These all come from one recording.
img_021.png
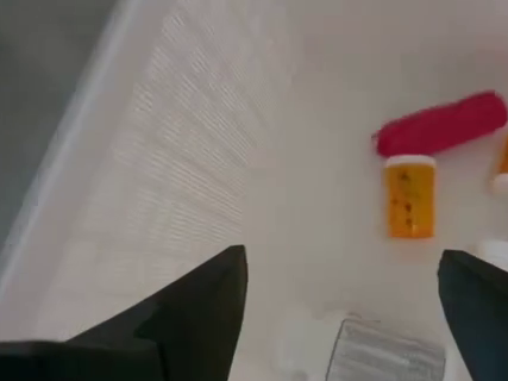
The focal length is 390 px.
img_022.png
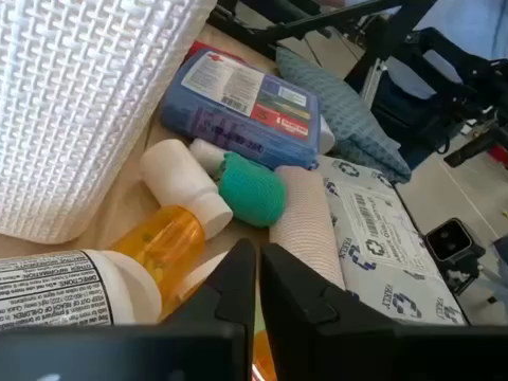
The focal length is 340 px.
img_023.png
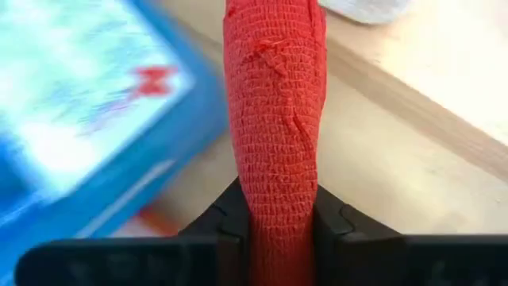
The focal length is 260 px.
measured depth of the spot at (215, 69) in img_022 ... 39.9 centimetres
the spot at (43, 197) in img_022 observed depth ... 17.1 centimetres
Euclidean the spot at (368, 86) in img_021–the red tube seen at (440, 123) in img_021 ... 11.9 centimetres
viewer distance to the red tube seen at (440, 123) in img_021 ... 33.0 centimetres
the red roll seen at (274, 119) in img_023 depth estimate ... 7.5 centimetres
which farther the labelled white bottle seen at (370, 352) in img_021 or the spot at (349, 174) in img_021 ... the spot at (349, 174) in img_021
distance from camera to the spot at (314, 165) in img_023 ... 7.8 centimetres
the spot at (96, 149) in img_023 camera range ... 11.8 centimetres
